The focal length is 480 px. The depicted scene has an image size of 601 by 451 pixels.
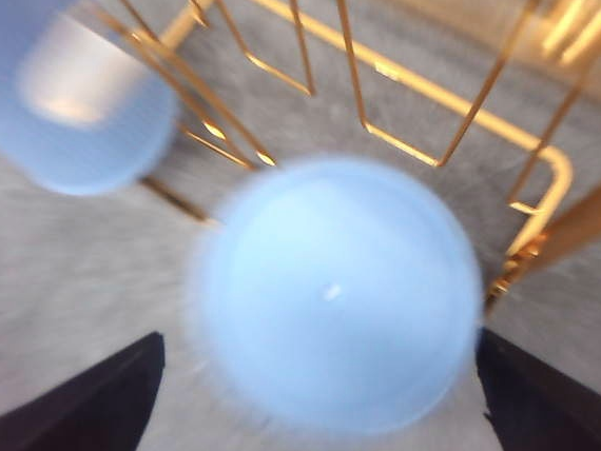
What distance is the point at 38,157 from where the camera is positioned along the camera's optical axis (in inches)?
7.99

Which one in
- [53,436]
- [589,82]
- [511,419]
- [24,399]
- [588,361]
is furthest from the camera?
[24,399]

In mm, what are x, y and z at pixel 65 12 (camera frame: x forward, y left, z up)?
(173, 82, 75)

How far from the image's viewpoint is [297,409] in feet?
0.36

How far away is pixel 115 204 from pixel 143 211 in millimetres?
18

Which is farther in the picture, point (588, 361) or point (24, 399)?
point (24, 399)

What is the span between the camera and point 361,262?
114 millimetres

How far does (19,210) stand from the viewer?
0.28 metres

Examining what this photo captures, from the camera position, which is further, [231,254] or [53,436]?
[231,254]

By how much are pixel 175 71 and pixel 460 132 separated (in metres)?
0.17

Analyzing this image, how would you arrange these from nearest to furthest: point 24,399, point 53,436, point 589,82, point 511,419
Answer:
point 53,436 → point 511,419 → point 589,82 → point 24,399

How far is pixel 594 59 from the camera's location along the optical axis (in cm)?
23.8

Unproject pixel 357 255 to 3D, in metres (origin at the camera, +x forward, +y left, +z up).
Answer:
(0.115, -0.014, -0.007)

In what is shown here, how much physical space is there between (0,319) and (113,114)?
0.495 feet

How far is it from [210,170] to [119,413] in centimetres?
18.0

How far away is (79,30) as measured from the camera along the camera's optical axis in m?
0.18

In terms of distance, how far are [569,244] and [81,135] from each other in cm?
17.9

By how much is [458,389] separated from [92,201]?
0.22 metres

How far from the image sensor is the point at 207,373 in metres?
0.24

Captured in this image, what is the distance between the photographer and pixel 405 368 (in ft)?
0.36

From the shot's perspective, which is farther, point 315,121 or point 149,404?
point 315,121

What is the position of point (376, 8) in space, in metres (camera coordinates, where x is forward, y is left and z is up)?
(0.267, -0.043, 0.120)

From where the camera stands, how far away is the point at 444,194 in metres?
0.24
